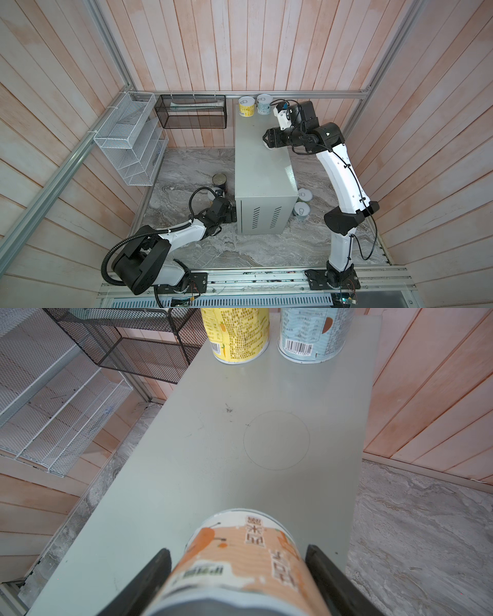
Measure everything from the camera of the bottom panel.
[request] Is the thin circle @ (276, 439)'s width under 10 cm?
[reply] yes
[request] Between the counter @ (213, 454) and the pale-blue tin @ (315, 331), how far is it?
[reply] 14.6 cm
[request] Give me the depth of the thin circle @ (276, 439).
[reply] 16.0 cm
